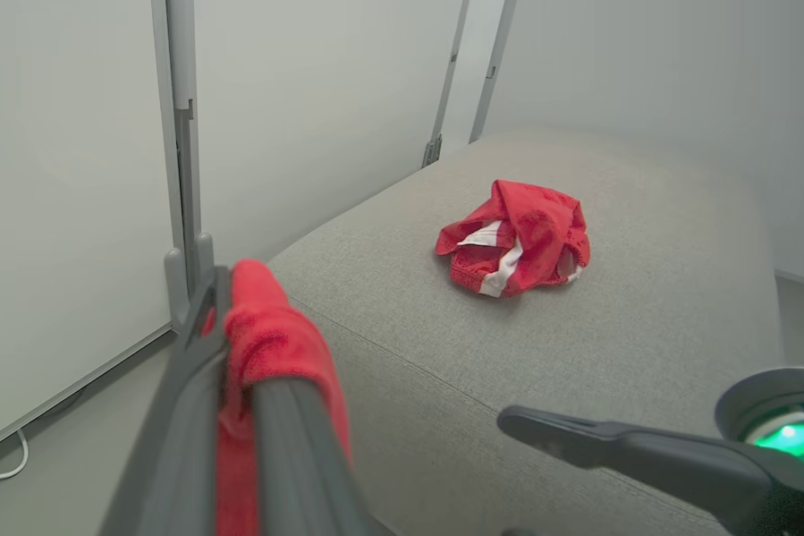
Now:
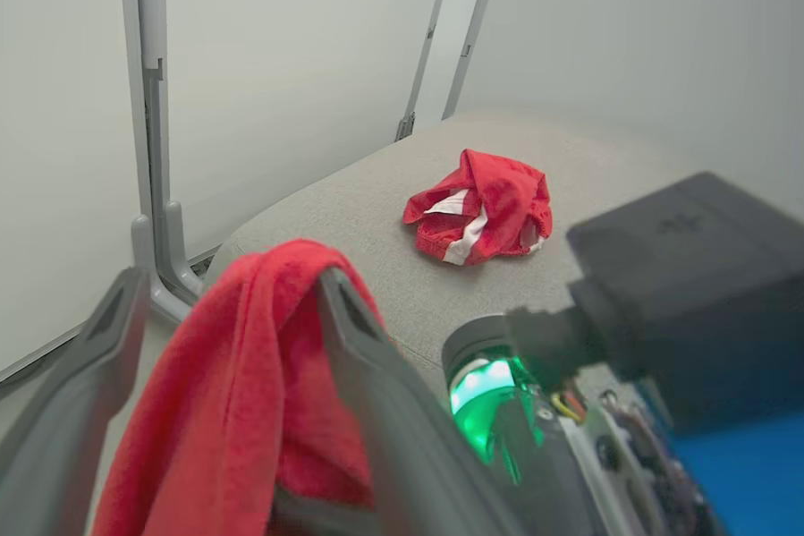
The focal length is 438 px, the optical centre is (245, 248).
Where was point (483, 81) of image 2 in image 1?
[509, 102]
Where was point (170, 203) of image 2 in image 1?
[201, 235]
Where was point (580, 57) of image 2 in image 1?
[609, 74]
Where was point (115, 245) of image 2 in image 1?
[148, 278]
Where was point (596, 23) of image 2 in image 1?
[624, 40]
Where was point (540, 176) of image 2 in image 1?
[575, 204]
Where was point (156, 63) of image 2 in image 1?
[186, 104]
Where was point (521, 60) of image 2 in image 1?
[548, 79]
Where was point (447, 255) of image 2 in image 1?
[483, 287]
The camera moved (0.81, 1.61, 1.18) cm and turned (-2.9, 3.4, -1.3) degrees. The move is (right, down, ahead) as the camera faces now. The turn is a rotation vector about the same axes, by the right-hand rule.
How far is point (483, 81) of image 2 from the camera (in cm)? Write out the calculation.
In image 1: (509, 102)
Lens distortion: small
Without the rotation = (509, 102) rotated by (2.9, -3.4, 1.3) degrees = (482, 88)
Parallax in y = 88 − 81 = 7 px, too small to triangulate
Depth ≈ 134.8 cm
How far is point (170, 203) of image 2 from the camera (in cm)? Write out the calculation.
In image 1: (201, 235)
Lens distortion: small
Without the rotation = (201, 235) rotated by (2.9, -3.4, 1.3) degrees = (175, 211)
Parallax in y = 211 − 203 = 8 px, too small to triangulate
Depth ≈ 83.3 cm
